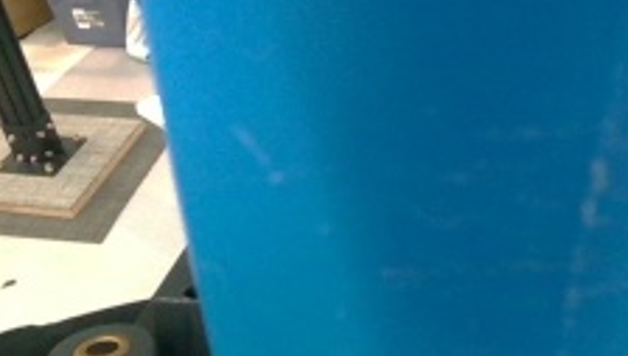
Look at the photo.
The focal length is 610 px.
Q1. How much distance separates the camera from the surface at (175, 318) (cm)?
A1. 8.4 centimeters

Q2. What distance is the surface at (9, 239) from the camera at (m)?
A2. 1.467 meters

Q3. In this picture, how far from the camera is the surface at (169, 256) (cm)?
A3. 137.7 centimeters

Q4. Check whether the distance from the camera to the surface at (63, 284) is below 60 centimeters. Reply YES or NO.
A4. NO

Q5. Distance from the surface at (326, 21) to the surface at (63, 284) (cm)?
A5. 141.9 centimeters

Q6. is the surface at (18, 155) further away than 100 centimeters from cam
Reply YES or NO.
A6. YES

